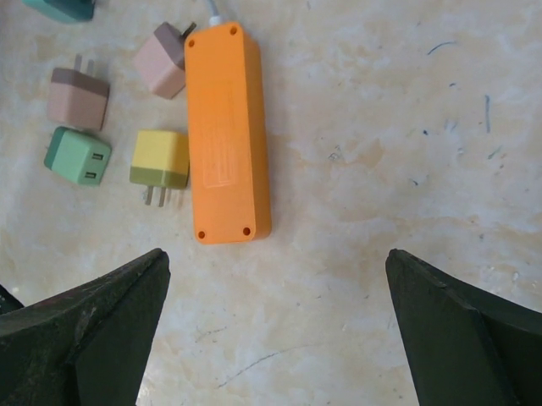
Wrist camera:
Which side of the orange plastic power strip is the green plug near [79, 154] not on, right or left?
right
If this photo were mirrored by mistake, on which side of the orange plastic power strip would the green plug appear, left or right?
right
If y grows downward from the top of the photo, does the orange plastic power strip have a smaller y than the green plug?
yes
